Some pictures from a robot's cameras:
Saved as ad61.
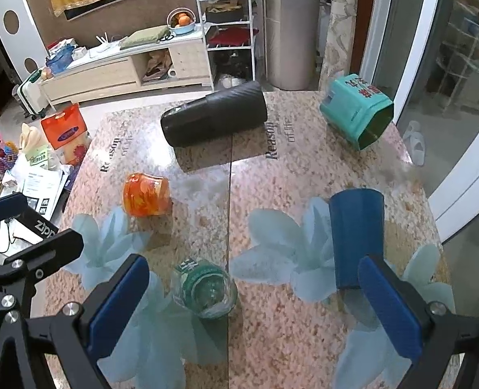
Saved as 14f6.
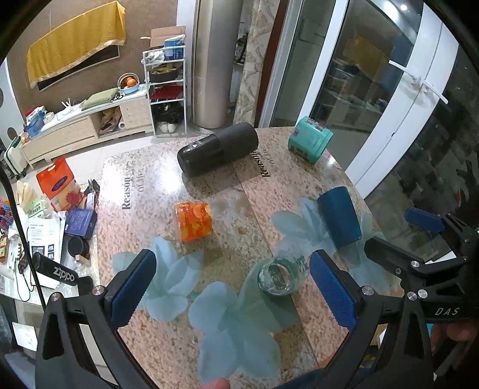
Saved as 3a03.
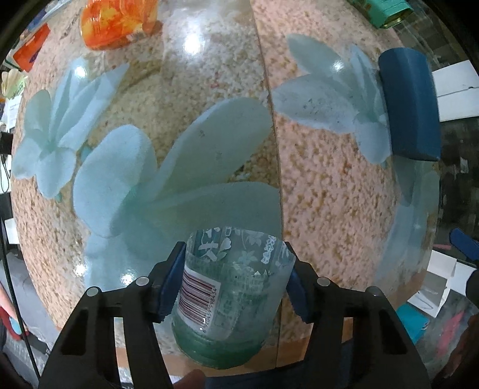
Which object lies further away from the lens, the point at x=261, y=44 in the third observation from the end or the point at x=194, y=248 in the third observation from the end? point at x=261, y=44 in the third observation from the end
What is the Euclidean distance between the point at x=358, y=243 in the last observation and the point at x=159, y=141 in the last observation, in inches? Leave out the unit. 7.6
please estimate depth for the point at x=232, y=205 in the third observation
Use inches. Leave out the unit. 5.1
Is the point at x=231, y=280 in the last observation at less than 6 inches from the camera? yep
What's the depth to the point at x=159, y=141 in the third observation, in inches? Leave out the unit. 4.6
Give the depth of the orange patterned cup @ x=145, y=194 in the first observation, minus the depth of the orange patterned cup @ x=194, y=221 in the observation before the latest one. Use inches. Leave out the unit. 1.9
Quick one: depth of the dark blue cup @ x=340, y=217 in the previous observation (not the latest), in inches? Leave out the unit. 12.6
